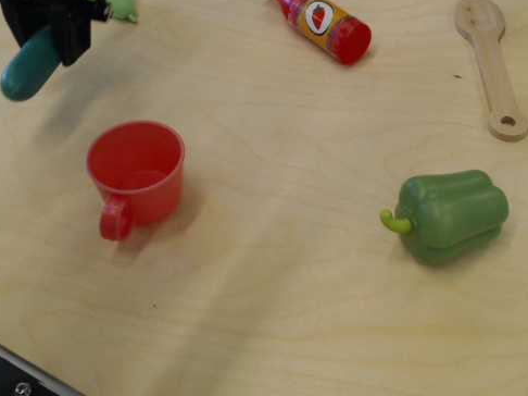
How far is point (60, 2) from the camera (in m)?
0.435
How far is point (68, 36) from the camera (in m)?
0.445
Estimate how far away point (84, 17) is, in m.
0.441
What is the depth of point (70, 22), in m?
0.439
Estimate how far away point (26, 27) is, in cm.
46.4
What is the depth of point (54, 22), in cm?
44.0
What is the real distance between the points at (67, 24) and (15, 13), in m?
0.042
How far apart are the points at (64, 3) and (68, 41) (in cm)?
2.7
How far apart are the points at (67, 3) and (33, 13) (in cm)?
5.2
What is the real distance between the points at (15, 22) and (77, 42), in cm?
4.3
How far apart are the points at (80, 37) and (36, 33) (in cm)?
3.4
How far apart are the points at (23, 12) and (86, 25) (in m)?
0.043
